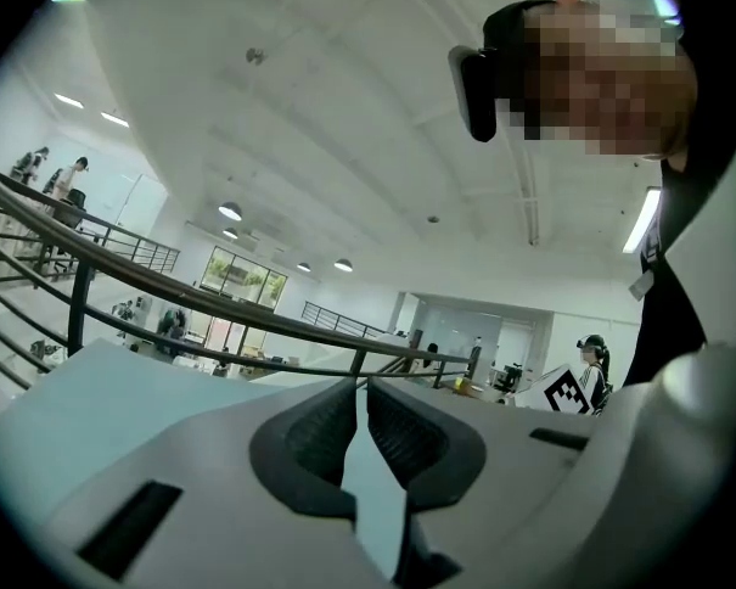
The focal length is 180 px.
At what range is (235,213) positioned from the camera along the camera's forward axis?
2915 millimetres

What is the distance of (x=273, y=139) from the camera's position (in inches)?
98.76

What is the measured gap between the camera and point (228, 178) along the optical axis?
3420mm

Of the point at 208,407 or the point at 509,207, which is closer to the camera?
the point at 208,407

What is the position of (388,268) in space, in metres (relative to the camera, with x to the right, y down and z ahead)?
(0.589, -0.743, 5.179)

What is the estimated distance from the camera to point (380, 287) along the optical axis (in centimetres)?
526.1

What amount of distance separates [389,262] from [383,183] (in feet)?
7.589

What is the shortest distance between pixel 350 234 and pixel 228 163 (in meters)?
3.704

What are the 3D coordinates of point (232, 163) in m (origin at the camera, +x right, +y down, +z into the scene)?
(-3.035, -2.957, 3.026)

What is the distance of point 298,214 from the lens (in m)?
4.822

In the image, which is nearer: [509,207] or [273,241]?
[509,207]

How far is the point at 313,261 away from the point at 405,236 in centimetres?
371.6

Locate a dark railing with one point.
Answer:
(157, 320)

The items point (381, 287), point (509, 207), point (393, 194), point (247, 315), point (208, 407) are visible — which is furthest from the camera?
point (381, 287)

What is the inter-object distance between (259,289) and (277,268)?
107.5 cm

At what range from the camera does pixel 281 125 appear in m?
2.245

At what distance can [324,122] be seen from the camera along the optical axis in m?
2.235

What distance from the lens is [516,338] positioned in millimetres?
3730
